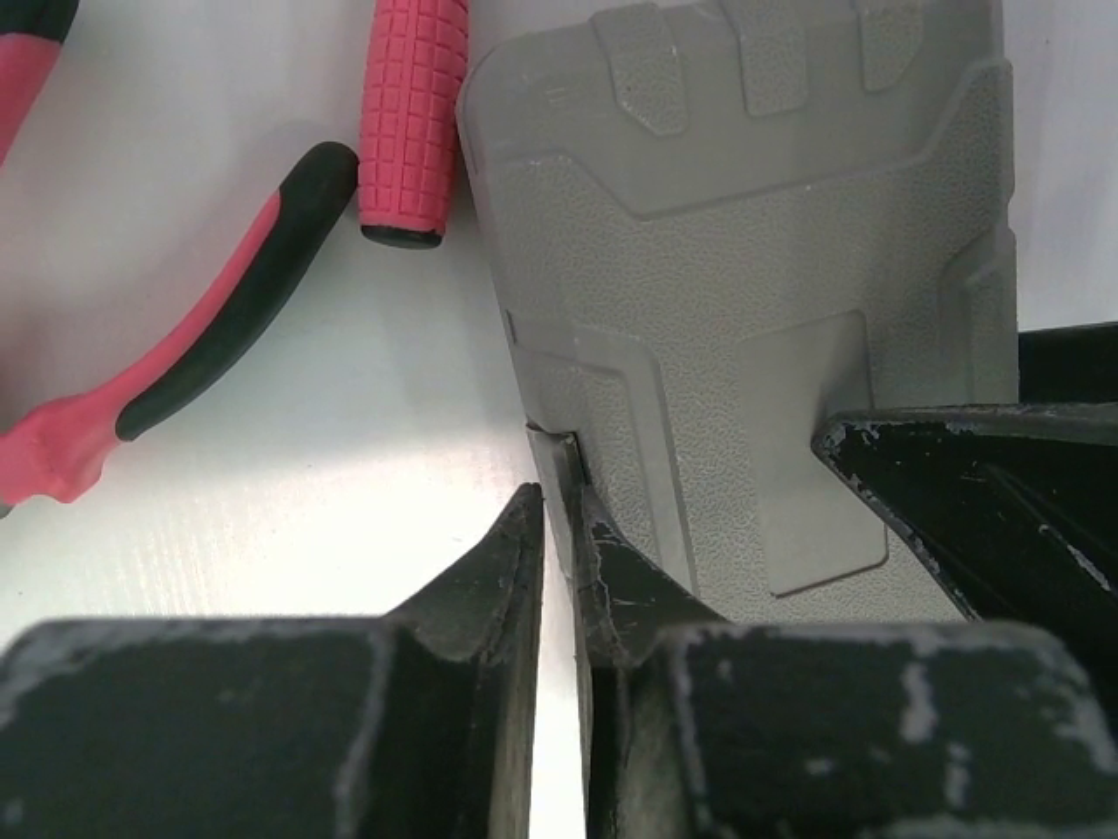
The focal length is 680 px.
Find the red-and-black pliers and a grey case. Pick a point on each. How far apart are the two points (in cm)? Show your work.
Red-and-black pliers: pixel (53, 455), depth ≈ 14.5 cm
Grey case: pixel (743, 200), depth ≈ 13.9 cm
Gap across the image ≈ 15.6 cm
Depth gap = 14.5 - 13.9 = 0.6 cm
Straight-line distance = √(gap across the image² + depth gap²) = √(15.6² + 0.6²) = 15.6 cm
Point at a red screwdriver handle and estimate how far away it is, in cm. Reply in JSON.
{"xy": [421, 35], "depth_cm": 14.0}
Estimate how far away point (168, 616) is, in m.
0.178
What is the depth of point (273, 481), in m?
0.176
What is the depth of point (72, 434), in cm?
14.5
